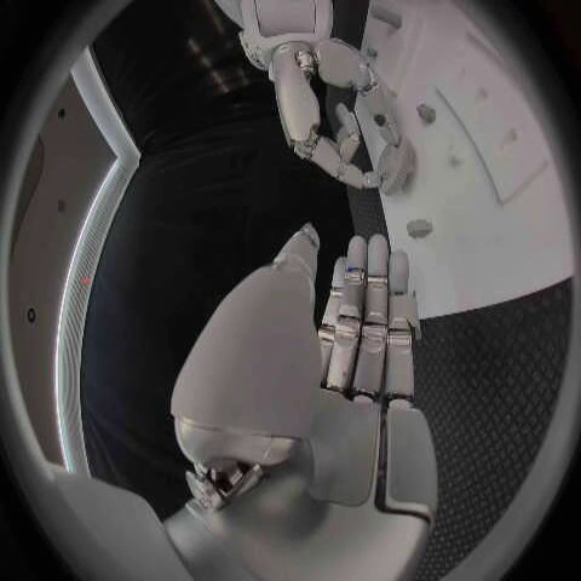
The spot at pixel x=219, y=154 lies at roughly 0.922 m from the camera.
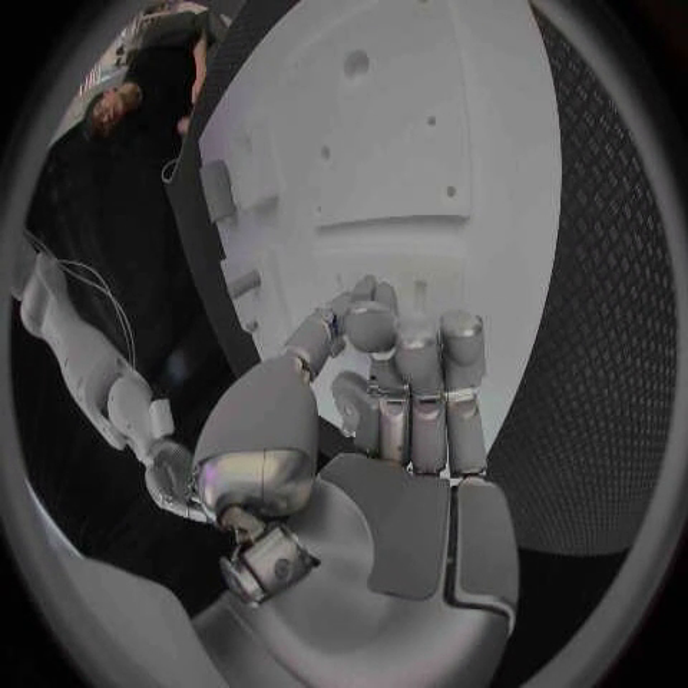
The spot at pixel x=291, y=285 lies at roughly 0.198 m from the camera.
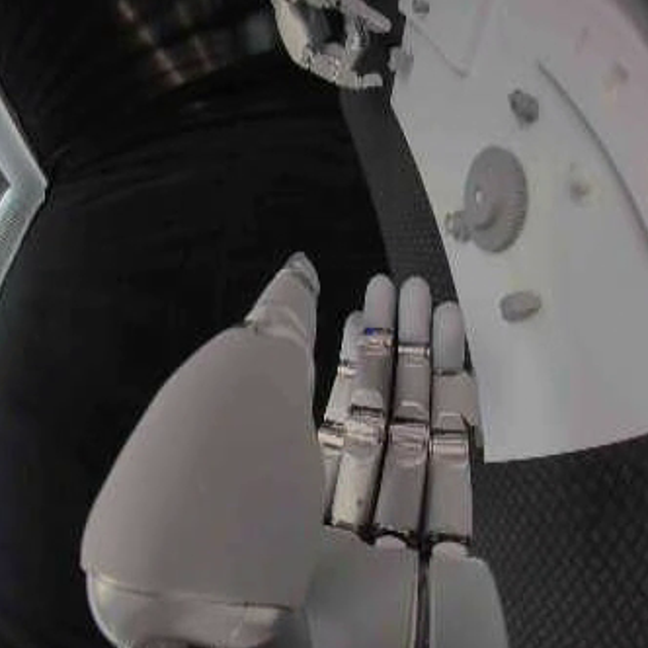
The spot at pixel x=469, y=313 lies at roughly 0.232 m from the camera.
